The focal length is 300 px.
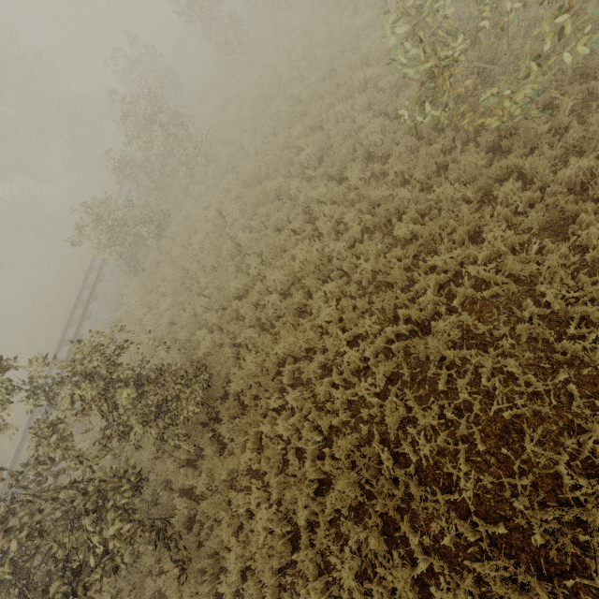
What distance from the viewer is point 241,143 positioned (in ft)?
42.5

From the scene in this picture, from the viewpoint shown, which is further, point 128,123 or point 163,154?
point 163,154

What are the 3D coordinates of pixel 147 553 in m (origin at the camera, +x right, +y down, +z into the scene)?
(-3.57, 5.96, 7.03)

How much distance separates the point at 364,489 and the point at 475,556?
173 centimetres

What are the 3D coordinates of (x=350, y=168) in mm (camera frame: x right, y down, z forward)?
(1396, -3573, 8195)

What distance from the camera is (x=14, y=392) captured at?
15.3 feet

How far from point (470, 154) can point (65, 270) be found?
24.1 meters

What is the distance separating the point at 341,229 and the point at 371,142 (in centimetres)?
246

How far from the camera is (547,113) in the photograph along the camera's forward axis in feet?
19.6

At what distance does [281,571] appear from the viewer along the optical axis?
564 centimetres

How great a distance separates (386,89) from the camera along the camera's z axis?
28.8 ft

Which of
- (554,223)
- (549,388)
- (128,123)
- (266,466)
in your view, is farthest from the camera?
(128,123)

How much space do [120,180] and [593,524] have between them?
58.9ft

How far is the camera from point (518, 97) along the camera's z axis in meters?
4.08

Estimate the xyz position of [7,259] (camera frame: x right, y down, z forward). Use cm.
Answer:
(-2406, -327, 2464)

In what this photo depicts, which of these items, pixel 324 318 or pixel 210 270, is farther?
pixel 210 270

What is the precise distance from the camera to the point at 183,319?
984 centimetres

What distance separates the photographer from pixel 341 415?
5852mm

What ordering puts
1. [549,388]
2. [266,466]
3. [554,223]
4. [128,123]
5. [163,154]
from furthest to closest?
[163,154]
[128,123]
[266,466]
[554,223]
[549,388]

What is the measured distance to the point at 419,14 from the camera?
556 centimetres

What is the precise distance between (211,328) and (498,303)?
25.2 feet

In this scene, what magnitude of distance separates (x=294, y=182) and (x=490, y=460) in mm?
8056

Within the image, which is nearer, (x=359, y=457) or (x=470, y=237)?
(x=359, y=457)
